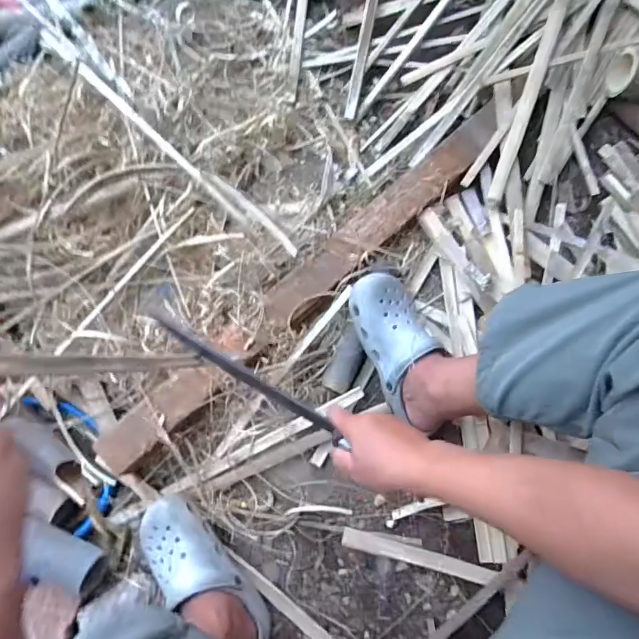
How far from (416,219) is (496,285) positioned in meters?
0.182

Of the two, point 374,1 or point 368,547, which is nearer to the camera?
point 368,547

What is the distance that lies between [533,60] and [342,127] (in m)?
0.352

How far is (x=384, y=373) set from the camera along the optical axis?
0.706m

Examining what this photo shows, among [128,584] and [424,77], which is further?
[424,77]

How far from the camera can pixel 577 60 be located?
2.545 ft

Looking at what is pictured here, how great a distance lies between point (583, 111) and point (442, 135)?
0.265m

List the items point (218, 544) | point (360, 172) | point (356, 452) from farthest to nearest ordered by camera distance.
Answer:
point (360, 172) > point (218, 544) > point (356, 452)

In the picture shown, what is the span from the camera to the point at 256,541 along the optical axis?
749mm

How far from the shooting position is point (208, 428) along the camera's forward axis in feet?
2.505

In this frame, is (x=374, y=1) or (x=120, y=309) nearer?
(x=120, y=309)

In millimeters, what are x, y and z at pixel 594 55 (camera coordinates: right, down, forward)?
(468, -447, 754)

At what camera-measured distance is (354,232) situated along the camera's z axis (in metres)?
0.773

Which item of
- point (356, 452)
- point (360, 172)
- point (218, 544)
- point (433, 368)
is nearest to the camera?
point (356, 452)

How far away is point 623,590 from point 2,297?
0.920 m

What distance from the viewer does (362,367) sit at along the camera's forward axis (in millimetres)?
760

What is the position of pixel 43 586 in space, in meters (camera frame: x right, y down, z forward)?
(-0.431, 0.419, 0.733)

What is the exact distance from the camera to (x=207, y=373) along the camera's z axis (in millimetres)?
730

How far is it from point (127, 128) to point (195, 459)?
1.878ft

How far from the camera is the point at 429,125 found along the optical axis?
833 millimetres

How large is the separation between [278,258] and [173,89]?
0.385 metres

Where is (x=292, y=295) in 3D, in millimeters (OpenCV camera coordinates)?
(-44, -39, 754)

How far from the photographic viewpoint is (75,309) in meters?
0.784
